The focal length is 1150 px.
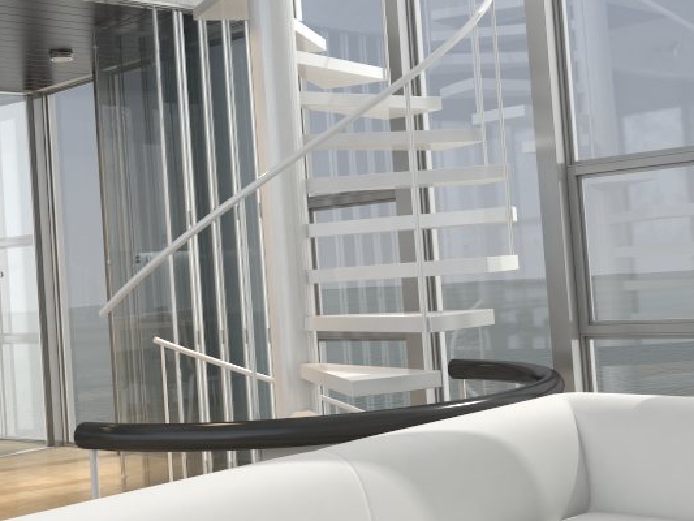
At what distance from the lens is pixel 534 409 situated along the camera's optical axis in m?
3.75

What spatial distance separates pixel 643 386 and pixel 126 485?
298 centimetres

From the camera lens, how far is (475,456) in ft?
11.1

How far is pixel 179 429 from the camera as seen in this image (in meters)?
3.99

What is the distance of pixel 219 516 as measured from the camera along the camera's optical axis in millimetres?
2696

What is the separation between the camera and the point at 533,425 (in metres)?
3.65

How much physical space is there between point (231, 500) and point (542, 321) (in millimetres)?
3284

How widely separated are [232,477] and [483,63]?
3.60 m

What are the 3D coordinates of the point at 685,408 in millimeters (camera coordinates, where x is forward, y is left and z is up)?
(3622, -1045, -455)

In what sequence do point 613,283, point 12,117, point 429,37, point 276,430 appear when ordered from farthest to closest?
point 12,117, point 429,37, point 613,283, point 276,430

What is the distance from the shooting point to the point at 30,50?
23.4 ft

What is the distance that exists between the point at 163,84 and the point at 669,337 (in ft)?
9.84

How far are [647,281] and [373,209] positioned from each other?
172cm

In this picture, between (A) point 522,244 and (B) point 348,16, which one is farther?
(B) point 348,16

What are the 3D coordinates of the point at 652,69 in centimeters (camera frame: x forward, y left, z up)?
(530, -140, 87)

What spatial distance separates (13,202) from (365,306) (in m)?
3.32

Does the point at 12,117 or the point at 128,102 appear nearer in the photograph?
the point at 128,102

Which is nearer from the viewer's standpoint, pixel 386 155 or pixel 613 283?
pixel 613 283

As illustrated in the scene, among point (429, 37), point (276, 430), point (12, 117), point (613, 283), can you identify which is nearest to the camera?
point (276, 430)

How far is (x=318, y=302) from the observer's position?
6833mm

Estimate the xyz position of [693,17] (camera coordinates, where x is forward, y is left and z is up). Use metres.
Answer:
(5.15, -1.54, 1.08)

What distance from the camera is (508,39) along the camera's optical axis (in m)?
5.83

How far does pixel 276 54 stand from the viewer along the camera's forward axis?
497 cm
